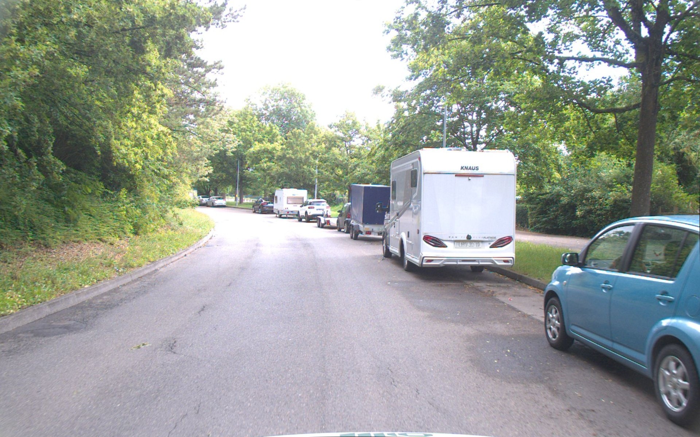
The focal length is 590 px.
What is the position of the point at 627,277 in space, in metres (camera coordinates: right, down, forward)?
(2.47, 0.55, 5.36)

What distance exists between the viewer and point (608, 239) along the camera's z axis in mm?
6114

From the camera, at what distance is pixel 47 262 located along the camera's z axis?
35.3 feet

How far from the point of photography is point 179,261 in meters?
16.6

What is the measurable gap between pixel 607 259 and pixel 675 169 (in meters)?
31.7

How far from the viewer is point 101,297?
396 inches

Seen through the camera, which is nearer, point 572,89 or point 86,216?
point 86,216

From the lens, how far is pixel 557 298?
6840 millimetres

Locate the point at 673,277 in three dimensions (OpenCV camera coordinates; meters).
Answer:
(2.54, 0.48, 4.70)

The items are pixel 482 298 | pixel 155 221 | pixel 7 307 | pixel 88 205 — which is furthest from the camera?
pixel 155 221

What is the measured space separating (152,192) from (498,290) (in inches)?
565

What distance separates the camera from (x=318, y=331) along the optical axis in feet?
24.5

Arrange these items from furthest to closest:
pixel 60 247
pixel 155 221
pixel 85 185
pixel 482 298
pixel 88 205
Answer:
pixel 155 221, pixel 88 205, pixel 85 185, pixel 60 247, pixel 482 298

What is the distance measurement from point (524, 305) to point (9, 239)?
9.41 m

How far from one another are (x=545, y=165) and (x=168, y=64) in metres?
18.9

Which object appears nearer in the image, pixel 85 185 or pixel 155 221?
pixel 85 185

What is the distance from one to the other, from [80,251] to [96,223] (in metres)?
2.46

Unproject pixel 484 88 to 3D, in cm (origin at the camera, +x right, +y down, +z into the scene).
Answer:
(511, -477, 2334)

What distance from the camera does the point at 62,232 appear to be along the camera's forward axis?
13323mm

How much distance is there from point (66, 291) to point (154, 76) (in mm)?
3910

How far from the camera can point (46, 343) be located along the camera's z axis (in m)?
6.73

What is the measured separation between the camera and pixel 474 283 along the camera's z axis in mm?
12391

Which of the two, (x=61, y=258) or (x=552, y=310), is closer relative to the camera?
(x=552, y=310)
